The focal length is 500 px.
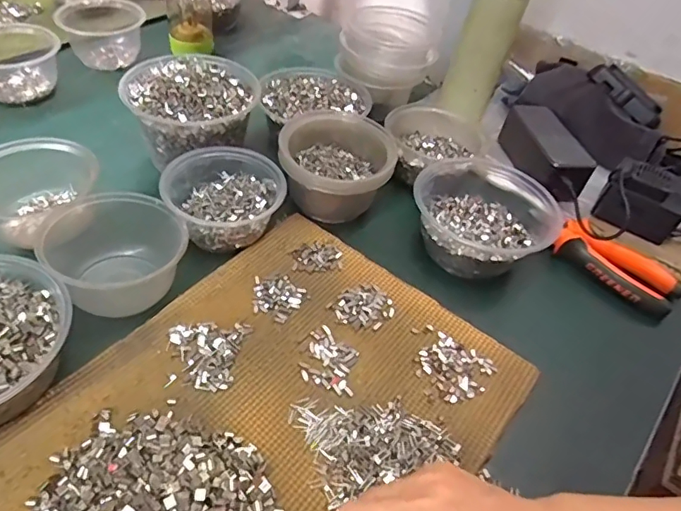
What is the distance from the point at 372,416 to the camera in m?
0.372

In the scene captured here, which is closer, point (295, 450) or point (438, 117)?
point (295, 450)

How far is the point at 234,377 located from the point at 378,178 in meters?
0.239

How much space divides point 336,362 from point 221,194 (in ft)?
0.650

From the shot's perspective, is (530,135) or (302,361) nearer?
(302,361)

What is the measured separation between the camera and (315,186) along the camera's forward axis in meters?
0.476

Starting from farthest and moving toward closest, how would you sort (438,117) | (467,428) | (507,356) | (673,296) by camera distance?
(438,117), (673,296), (507,356), (467,428)

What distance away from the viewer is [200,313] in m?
0.416

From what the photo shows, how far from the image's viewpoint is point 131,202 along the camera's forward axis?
0.436m

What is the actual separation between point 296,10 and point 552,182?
1.842 feet

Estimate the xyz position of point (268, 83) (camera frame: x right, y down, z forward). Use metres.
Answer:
(-0.089, -0.211, 0.613)

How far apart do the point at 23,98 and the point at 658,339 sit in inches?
29.72

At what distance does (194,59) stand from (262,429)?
0.415 metres

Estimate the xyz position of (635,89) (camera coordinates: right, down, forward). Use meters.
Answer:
(0.358, -0.202, 0.644)

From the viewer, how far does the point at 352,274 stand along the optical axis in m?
0.470

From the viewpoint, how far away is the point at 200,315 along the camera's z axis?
0.415m

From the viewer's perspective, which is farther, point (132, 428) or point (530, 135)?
point (530, 135)

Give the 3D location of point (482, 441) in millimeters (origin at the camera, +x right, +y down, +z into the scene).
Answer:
(102, 135, 375)

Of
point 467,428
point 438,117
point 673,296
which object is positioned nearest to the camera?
point 467,428

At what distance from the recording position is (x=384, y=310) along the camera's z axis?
1.456ft

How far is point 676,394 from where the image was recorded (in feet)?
1.626

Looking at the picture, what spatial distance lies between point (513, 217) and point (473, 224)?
3.9 cm

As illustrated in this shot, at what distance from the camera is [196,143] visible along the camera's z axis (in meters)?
0.504
